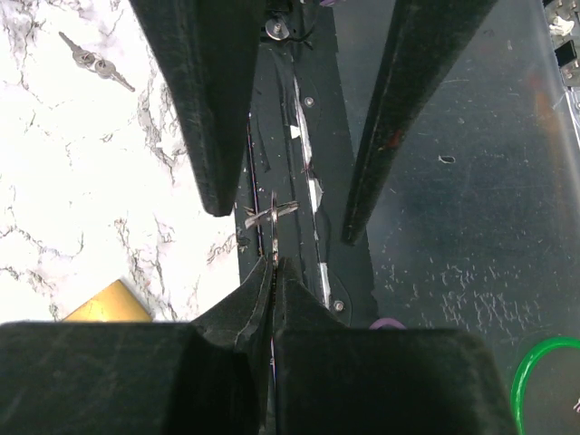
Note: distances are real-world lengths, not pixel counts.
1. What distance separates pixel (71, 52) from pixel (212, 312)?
The distance is about 40.2cm.
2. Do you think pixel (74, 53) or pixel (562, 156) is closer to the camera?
Pixel (74, 53), it seems.
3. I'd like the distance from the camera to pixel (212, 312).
I'd estimate 8.8cm.
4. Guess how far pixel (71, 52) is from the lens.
36.6cm.
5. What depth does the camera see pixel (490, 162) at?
48.8cm or so.
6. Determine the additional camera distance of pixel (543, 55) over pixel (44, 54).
Pixel (543, 55) sits 19.8cm further back.
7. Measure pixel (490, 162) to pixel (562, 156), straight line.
About 13.8cm.
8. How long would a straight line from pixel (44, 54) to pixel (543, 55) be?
Roughly 68.6cm in a straight line.
